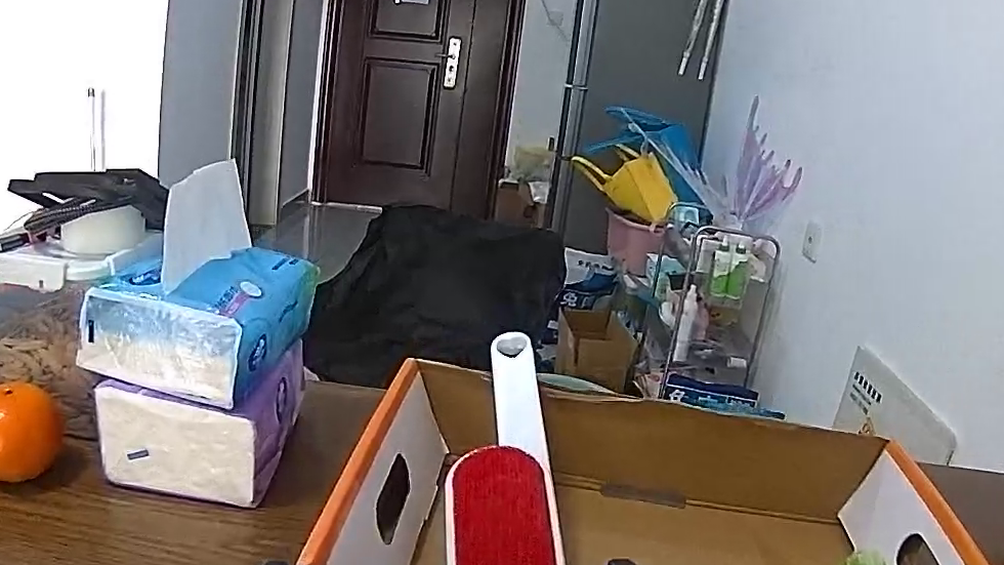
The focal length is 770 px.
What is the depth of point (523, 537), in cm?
35.3
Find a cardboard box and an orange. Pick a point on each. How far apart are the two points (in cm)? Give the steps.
Cardboard box: pixel (594, 345), depth ≈ 223.1 cm
Orange: pixel (13, 428), depth ≈ 39.5 cm
Gap across the image ≈ 69.3 cm
Depth gap = 223.1 − 39.5 = 183.6 cm
Total distance = √(gap across the image² + depth gap²) = √(69.3² + 183.6²) = 196.2 cm
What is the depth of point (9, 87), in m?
2.362
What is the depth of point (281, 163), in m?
3.903
